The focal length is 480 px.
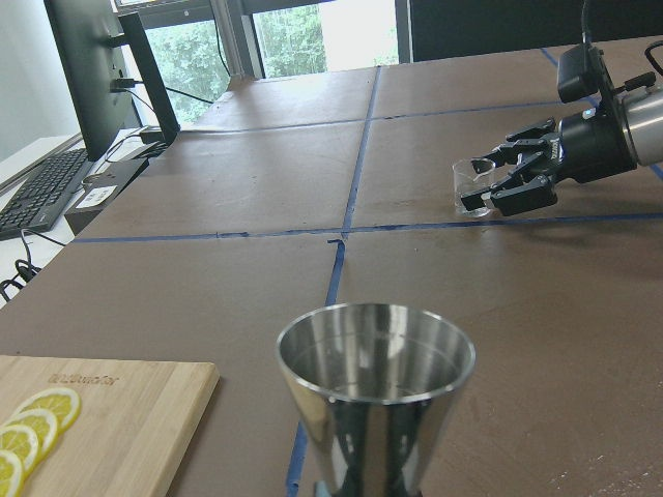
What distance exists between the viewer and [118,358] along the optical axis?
47.3 centimetres

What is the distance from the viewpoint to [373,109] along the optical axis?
985 millimetres

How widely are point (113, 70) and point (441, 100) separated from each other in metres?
0.68

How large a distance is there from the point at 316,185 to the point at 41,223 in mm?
600

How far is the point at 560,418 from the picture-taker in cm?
35.2

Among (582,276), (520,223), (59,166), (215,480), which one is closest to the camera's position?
(215,480)

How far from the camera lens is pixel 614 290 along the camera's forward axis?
45.2 cm

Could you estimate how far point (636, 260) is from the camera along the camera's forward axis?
48.4 cm

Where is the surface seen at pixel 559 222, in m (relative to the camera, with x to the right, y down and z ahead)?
(0.264, -0.034, 0.558)

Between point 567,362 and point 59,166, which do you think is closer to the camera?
point 567,362

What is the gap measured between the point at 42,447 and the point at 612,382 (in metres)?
0.44

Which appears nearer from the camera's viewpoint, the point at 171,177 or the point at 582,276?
the point at 582,276

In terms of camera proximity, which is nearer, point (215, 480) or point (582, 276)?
point (215, 480)

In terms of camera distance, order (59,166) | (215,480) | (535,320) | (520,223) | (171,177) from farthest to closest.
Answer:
(59,166)
(171,177)
(520,223)
(535,320)
(215,480)

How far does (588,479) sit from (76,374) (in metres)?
0.42

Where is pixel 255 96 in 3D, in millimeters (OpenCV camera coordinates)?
(-190, -384, 1196)

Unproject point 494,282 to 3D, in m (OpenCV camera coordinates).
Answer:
(0.165, 0.031, 0.489)

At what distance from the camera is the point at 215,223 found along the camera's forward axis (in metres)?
0.68

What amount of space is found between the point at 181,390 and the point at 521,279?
1.112ft

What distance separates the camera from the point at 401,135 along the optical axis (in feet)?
2.78

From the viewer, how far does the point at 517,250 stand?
0.53m

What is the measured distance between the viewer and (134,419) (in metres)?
0.38

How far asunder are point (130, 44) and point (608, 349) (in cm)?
101.6
